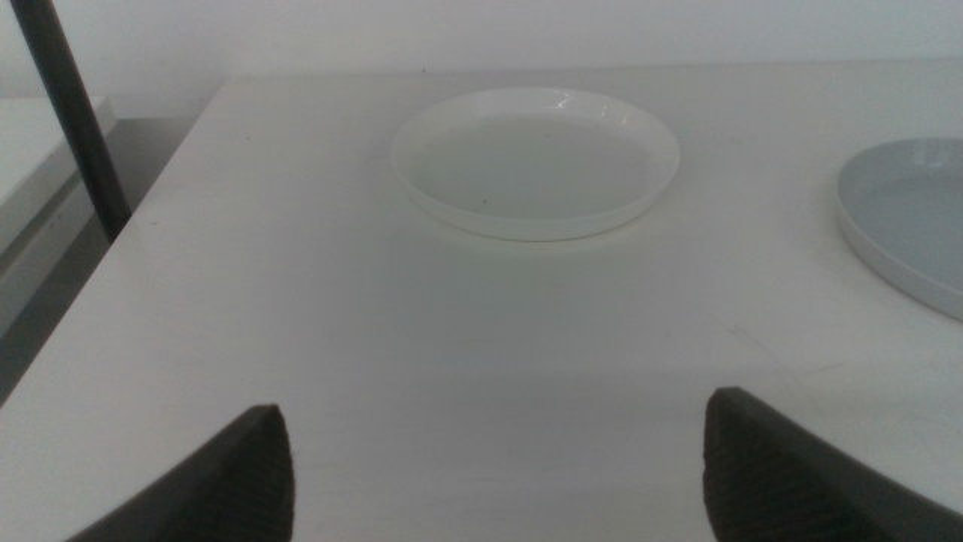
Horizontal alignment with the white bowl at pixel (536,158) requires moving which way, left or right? right
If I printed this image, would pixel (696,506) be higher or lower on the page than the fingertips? lower
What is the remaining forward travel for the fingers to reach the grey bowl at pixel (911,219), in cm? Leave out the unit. 28.0
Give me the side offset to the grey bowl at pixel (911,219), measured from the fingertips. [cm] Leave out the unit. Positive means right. 24.5
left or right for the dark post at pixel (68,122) left
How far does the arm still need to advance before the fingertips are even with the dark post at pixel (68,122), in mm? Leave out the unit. 285
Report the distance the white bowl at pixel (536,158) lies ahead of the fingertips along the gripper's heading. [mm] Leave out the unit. 362
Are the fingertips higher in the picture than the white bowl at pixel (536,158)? no
